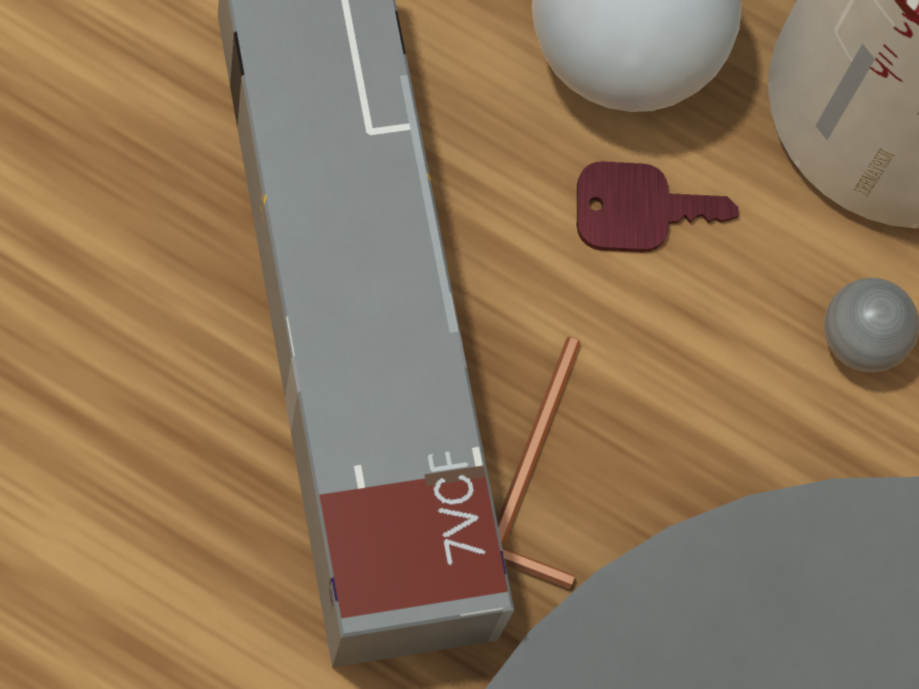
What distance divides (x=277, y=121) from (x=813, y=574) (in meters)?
0.18

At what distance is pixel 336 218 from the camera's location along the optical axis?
2.509ft

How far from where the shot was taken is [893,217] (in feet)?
2.66

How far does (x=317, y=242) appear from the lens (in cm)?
76.2

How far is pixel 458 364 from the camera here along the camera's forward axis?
756 mm

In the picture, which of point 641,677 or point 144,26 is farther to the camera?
point 144,26

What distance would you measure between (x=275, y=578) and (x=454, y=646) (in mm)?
50

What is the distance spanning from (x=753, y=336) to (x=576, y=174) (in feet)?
0.22

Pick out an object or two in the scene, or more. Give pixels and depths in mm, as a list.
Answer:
- hex key (527,469): 785 mm

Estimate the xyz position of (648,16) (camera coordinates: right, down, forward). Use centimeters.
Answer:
(5.0, -8.6, 77.5)

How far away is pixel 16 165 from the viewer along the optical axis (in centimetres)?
80.1

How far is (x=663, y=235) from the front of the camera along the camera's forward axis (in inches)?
31.91

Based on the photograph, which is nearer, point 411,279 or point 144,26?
point 411,279

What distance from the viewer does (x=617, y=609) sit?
2.500 ft

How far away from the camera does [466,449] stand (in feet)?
2.46

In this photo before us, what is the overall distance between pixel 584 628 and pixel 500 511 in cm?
4.4

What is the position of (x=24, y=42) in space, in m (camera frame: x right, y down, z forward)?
(-0.120, -0.083, 0.812)
